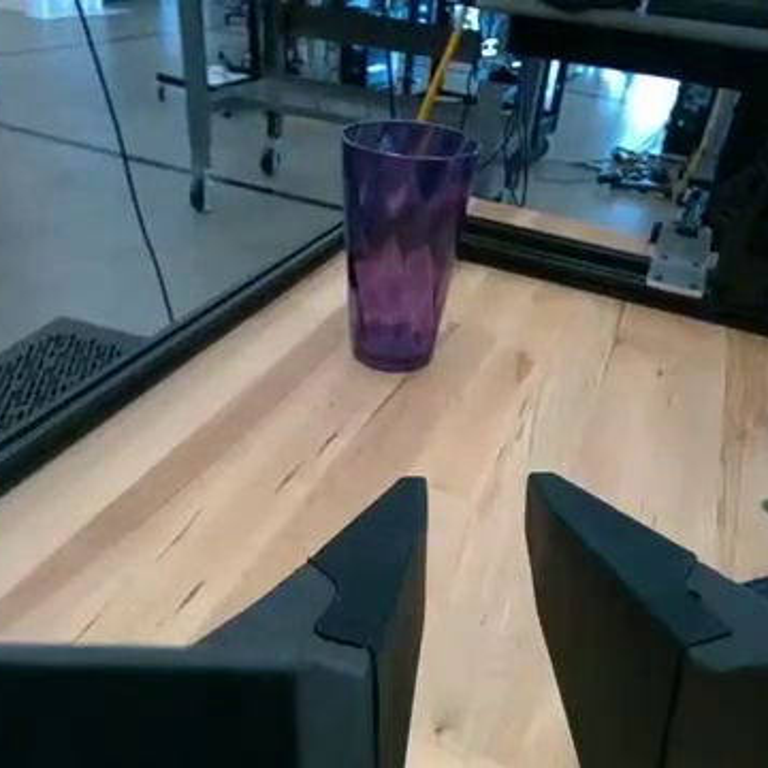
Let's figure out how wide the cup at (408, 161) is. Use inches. 2.8 inches.
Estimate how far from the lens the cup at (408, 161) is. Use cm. 40.7 centimeters.
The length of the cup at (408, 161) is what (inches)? 6.7 inches.
